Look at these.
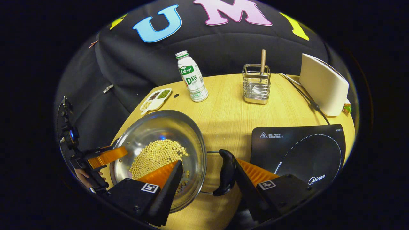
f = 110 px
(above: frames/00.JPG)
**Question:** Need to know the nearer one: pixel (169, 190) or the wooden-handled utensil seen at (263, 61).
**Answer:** Pixel (169, 190).

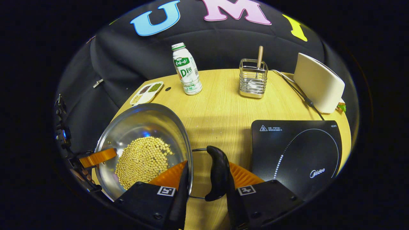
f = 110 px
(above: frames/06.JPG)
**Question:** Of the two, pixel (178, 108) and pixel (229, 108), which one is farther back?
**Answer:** Pixel (178, 108).

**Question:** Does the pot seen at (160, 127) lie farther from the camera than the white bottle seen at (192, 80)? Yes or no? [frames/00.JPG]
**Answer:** No.

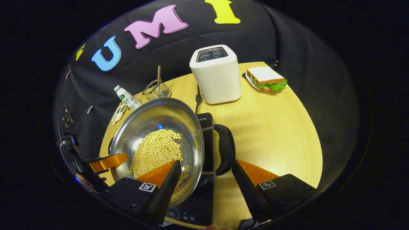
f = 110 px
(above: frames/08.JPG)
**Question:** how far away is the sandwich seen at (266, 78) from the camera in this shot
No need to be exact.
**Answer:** Approx. 26 cm.

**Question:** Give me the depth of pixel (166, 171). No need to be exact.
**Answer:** Approx. 11 cm.

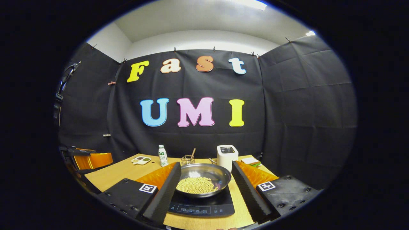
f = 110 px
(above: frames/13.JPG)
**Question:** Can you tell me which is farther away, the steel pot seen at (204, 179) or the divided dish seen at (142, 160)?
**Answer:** The divided dish.

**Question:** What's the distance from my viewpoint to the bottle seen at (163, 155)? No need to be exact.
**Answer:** Approx. 68 cm.

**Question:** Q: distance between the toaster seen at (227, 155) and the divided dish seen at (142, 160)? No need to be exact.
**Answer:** Approx. 75 cm.

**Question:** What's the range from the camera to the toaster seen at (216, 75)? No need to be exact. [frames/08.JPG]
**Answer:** Approx. 22 cm.

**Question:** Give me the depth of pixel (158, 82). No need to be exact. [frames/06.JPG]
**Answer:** Approx. 46 cm.

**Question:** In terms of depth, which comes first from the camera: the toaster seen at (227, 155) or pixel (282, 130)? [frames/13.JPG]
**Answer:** The toaster seen at (227, 155).

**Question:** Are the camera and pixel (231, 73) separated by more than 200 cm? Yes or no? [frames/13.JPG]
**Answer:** No.

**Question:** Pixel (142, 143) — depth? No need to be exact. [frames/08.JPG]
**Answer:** Approx. 24 cm.

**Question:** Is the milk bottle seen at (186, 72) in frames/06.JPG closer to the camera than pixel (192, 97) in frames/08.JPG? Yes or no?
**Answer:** Yes.

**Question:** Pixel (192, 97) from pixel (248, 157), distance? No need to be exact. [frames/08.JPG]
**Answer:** Approx. 31 cm.

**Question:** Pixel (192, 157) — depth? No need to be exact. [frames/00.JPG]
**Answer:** Approx. 19 cm.

